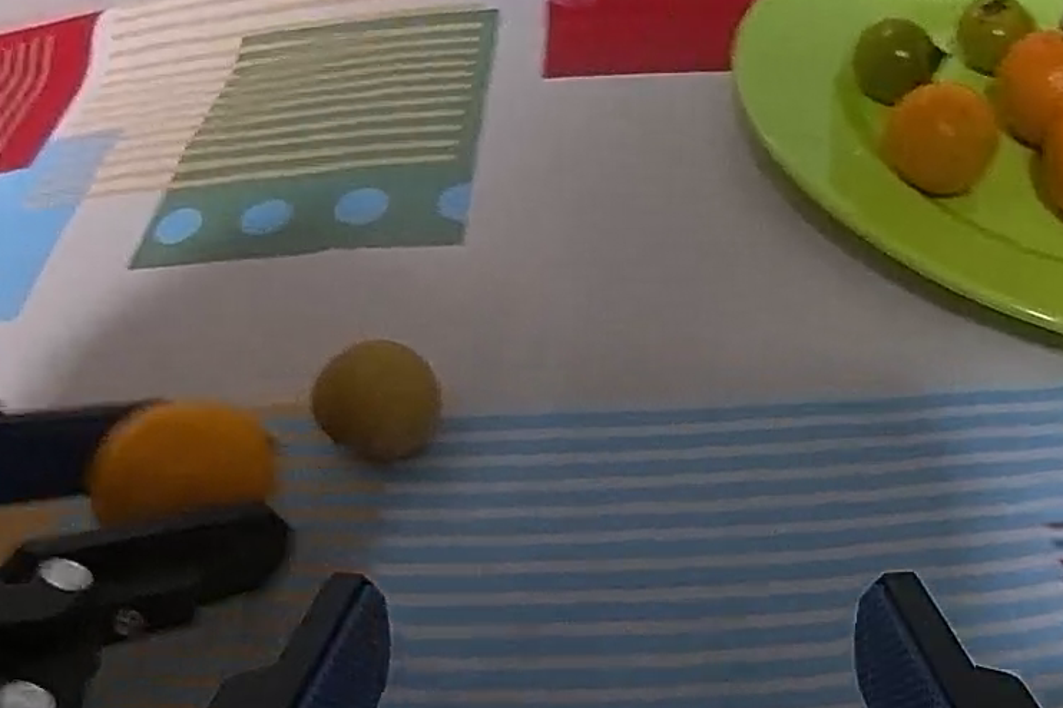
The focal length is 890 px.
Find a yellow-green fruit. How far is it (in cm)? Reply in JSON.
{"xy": [374, 400], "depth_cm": 17.4}
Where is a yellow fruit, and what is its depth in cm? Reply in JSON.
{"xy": [175, 459], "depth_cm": 14.8}
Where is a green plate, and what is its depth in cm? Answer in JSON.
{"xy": [994, 245], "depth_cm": 21.0}
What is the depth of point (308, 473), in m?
0.18
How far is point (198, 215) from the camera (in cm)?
24.8
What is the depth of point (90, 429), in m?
0.15
